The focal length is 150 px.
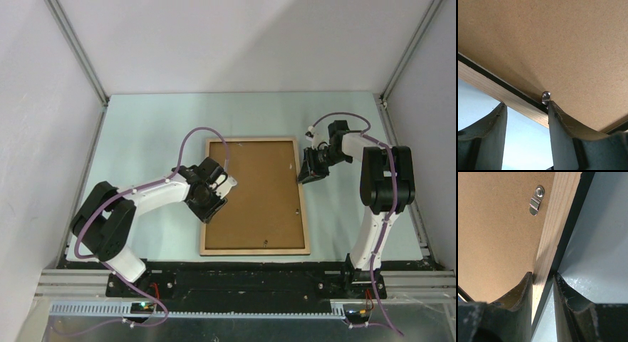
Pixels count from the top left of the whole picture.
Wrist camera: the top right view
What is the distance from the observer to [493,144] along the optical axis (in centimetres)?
8.7

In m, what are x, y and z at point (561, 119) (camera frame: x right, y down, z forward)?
(0.011, 0.022, 0.097)

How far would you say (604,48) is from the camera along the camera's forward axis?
125 millimetres

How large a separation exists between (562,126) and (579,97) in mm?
69

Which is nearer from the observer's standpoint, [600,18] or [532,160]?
[600,18]

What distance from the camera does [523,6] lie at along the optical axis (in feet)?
0.33

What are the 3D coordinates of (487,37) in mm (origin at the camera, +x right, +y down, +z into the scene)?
(-41, -35, 109)

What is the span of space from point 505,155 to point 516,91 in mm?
135

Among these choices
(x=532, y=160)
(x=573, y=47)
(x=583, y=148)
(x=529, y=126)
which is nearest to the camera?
(x=583, y=148)

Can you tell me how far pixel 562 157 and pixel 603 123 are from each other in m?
0.11

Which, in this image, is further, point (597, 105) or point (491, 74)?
point (597, 105)

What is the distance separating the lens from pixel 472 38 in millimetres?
108

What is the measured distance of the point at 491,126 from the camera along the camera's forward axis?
0.08 metres

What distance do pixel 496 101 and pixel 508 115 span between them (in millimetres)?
25

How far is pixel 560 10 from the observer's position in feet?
0.34

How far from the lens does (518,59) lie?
4.81 inches

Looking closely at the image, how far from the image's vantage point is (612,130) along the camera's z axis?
191 mm

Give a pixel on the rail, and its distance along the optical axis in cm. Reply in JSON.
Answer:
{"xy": [467, 67], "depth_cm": 11.0}
